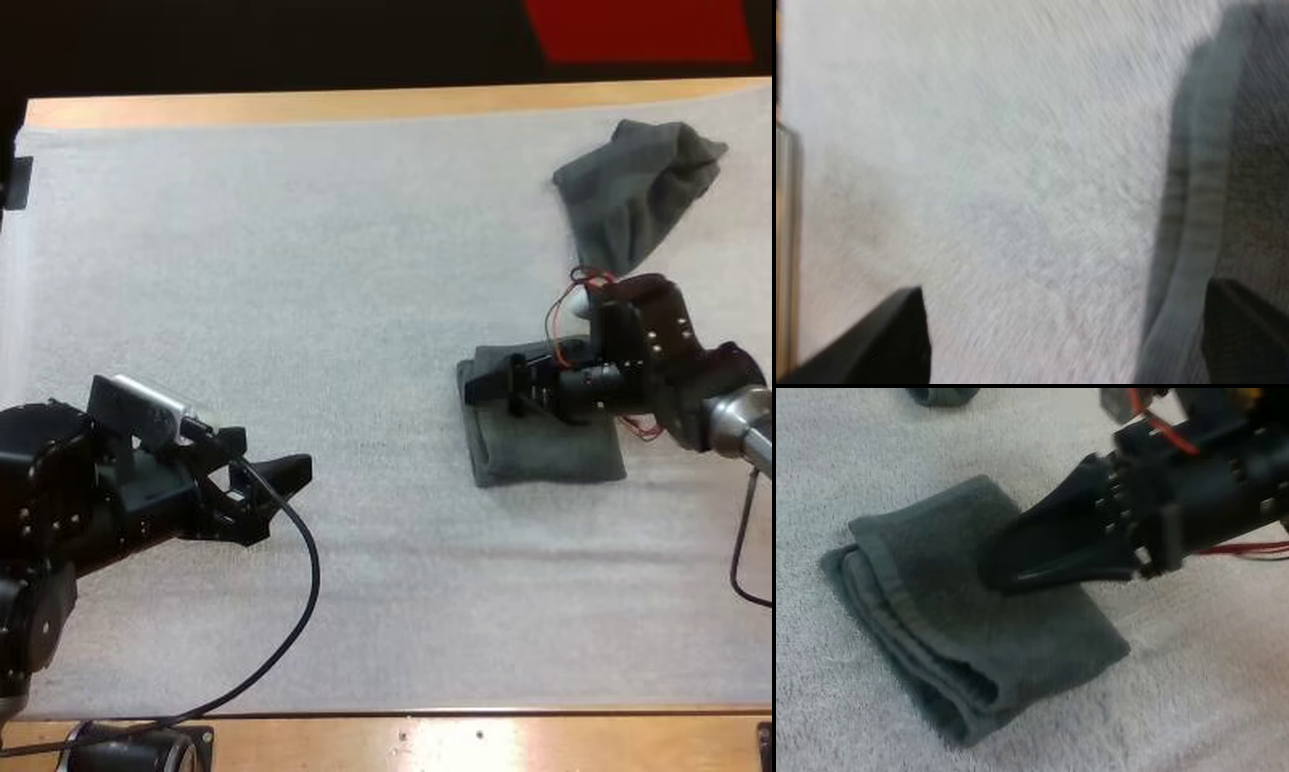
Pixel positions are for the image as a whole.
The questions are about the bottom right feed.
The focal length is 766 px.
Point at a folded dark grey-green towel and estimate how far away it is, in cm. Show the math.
Position in the image: (952, 621)
Endpoints: (900, 510), (1042, 698)
Size in pixels = sqrt((1042 - 900)**2 + (698 - 510)**2) = 236 px
True size ~ 13.0 cm
Distance = focal length * true size / size in pixels = 766 * 13.0 / 236 = 42.2 cm
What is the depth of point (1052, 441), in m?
0.527
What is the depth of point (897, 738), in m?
0.362
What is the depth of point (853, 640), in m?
0.379
